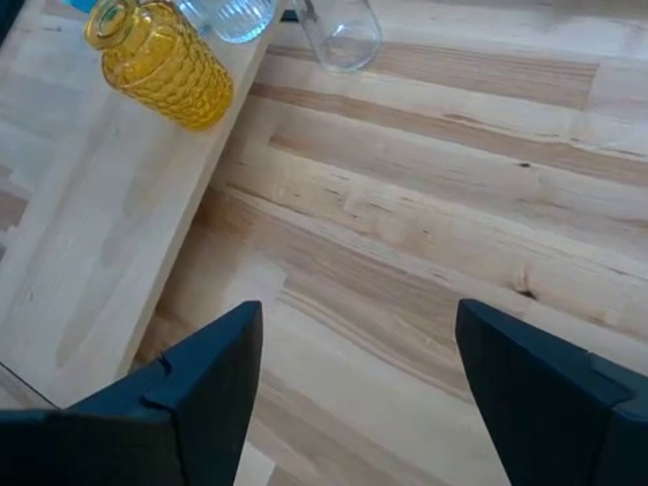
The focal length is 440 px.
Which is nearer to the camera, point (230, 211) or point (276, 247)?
point (276, 247)

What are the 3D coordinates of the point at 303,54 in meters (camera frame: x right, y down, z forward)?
(-0.019, -0.175, 0.405)

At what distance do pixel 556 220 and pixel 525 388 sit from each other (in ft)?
0.802

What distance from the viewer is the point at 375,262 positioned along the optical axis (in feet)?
1.074

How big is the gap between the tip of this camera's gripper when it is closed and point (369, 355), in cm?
21.3

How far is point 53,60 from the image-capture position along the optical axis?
566 mm

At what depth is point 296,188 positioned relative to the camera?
1.217ft

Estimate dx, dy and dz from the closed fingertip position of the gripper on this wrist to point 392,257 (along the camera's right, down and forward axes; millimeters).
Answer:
(40, -8, 214)

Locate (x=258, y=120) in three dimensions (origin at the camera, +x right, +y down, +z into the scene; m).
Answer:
(-0.061, -0.113, 0.405)

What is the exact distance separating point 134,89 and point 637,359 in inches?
14.34

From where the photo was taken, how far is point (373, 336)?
31.4 centimetres

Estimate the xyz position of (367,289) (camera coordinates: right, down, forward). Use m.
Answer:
(0.033, 0.035, 0.324)

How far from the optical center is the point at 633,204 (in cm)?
27.2

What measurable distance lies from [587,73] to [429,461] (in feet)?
0.936

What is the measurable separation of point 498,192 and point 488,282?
0.212ft

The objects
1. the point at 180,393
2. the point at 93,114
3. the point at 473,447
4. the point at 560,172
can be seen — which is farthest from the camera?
the point at 93,114

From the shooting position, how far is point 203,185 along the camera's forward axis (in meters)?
0.358

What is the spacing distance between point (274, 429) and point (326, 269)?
12.6 centimetres

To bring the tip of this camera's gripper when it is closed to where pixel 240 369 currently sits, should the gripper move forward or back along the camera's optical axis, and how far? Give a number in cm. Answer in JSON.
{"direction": "back", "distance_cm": 2.6}

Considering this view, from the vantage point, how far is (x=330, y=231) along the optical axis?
348mm

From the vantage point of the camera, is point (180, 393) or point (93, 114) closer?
point (180, 393)

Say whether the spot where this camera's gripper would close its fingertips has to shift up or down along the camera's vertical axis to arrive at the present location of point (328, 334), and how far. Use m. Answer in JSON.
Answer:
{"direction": "down", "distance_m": 0.050}

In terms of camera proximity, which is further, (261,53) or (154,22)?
(261,53)

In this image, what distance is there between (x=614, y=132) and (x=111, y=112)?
42.2 centimetres

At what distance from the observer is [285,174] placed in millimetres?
379

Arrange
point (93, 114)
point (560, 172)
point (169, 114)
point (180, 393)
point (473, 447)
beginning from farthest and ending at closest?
point (93, 114), point (169, 114), point (560, 172), point (473, 447), point (180, 393)

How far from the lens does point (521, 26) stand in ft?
1.085
